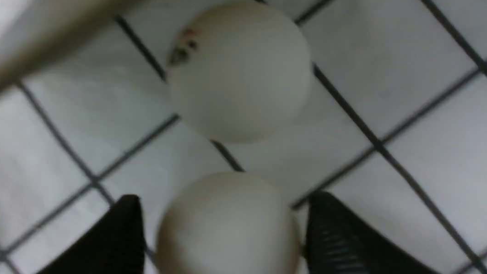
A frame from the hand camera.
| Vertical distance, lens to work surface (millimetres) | 135 |
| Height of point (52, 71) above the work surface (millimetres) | 0 |
